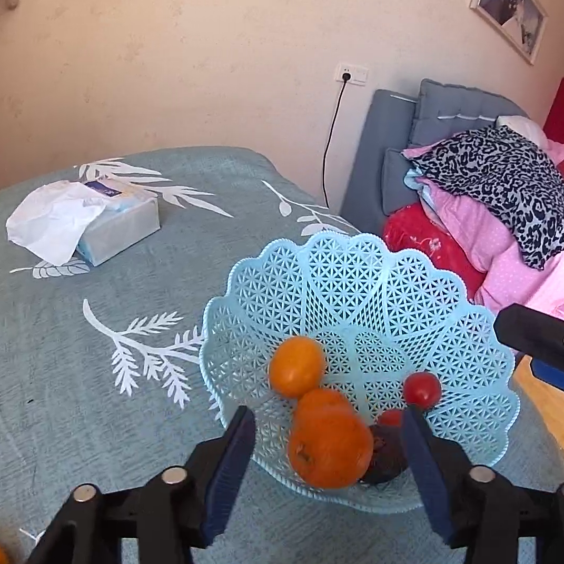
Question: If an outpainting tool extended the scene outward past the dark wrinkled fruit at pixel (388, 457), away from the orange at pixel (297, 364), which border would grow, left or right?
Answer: Right

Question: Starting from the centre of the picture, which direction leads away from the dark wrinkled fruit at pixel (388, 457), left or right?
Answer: Left

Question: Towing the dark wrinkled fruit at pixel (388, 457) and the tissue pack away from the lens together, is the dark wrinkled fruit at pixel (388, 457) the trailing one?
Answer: Yes

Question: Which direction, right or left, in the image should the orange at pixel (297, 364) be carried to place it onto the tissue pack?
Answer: Left

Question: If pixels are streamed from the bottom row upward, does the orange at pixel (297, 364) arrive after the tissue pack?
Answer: No

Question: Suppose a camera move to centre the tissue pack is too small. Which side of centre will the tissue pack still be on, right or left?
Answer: Left

